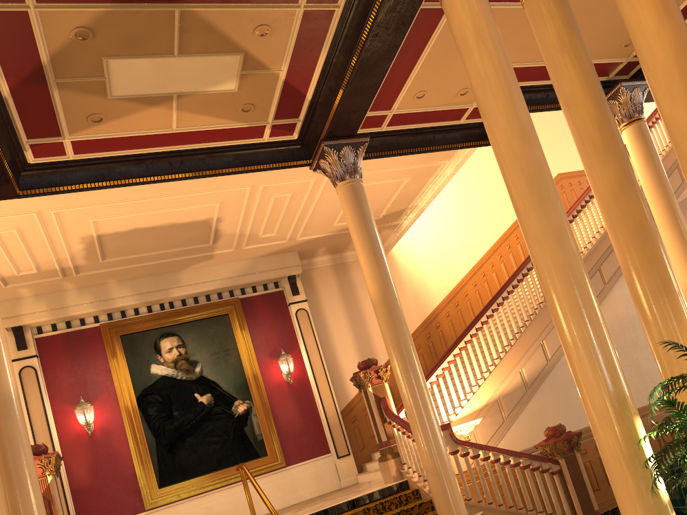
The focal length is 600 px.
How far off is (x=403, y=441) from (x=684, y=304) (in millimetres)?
4304

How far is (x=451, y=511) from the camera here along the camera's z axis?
21.5 feet

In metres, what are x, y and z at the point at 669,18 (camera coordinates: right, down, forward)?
(2.23, -1.63, 4.31)

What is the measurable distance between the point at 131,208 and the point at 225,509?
5.43m

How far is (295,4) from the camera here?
612 centimetres

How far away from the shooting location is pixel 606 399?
401 centimetres

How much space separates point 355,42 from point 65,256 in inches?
229

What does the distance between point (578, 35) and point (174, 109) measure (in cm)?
417

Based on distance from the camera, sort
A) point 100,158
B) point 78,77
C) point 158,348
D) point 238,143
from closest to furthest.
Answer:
point 78,77 < point 100,158 < point 238,143 < point 158,348

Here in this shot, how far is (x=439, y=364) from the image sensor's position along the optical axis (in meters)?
8.70

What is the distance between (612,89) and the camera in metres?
8.78

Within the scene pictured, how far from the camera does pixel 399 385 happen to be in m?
7.15

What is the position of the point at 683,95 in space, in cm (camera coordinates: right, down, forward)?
(230, -110, 417)

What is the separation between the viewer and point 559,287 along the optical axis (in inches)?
170

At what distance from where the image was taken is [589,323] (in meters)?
4.18

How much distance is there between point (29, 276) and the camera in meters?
9.99

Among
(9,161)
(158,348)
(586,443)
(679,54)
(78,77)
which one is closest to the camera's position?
(679,54)

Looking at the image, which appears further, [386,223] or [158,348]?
[386,223]

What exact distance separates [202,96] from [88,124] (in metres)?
1.21

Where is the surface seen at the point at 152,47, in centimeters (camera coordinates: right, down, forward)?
(-177, -190, 612)

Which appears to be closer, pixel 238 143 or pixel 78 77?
pixel 78 77

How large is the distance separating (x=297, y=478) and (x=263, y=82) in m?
7.16

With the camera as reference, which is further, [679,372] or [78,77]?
[78,77]
